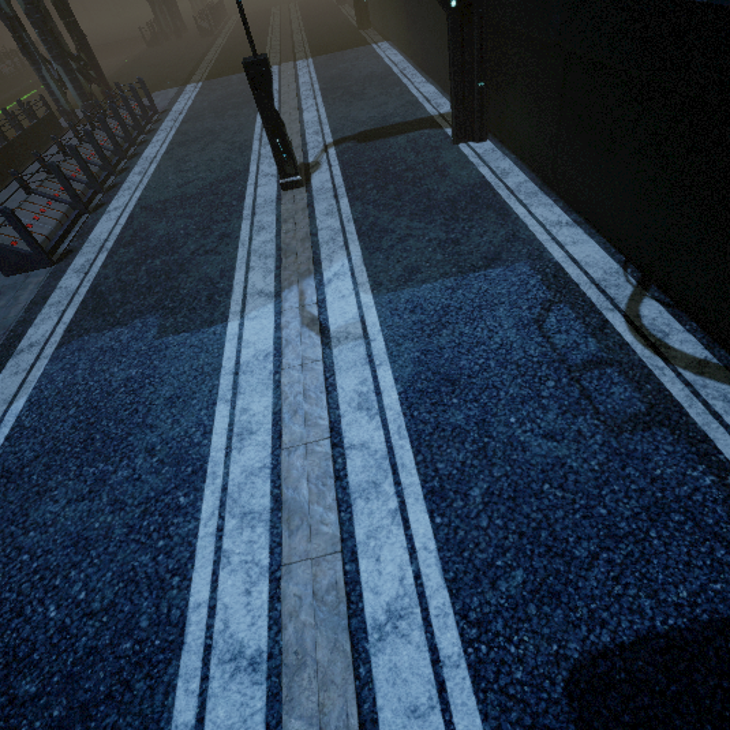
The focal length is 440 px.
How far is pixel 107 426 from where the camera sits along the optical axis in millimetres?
5732

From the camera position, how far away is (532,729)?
9.76 feet

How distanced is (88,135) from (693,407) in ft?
47.6

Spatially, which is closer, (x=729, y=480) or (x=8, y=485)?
(x=729, y=480)

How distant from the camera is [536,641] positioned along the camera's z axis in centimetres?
329

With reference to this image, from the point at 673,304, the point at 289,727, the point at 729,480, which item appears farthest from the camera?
the point at 673,304

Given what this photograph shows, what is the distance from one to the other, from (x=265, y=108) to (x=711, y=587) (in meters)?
9.74

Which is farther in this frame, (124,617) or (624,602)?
(124,617)

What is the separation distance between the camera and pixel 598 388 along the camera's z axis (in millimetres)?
4673

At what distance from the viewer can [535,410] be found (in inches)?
183

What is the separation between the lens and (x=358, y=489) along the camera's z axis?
446cm

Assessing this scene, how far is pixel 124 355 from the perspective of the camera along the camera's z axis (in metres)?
6.68

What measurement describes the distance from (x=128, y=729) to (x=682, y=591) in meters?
4.32

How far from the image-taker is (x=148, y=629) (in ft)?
12.9

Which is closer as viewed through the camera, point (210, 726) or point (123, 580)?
point (210, 726)

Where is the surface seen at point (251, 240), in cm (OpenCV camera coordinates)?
(-216, -240, 844)

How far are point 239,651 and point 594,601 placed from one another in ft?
9.34

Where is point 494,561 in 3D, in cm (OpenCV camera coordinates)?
(111, 166, 372)

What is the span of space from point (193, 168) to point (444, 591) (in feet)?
39.8

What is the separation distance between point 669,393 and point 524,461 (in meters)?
1.77

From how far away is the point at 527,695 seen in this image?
122 inches

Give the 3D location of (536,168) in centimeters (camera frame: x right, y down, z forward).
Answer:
(332, -379, 808)

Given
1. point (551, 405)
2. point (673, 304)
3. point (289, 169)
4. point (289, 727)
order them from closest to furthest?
1. point (289, 727)
2. point (551, 405)
3. point (673, 304)
4. point (289, 169)
